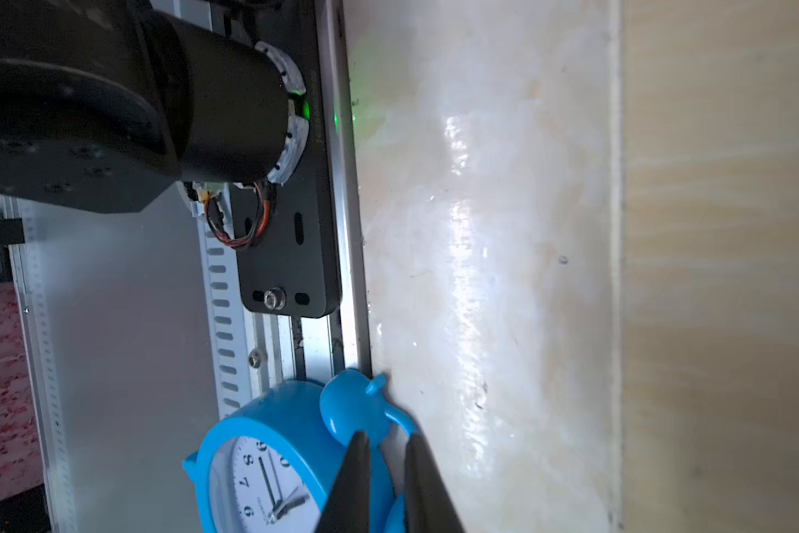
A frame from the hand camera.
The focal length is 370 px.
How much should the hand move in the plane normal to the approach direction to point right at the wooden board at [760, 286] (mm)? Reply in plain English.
To center the wooden board at [760, 286] on the tool axis, the gripper moves 110mm to the right and 31mm up.
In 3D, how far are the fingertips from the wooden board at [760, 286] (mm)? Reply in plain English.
Measured at the fingertips, my distance to the wooden board at [760, 286] is 118mm.
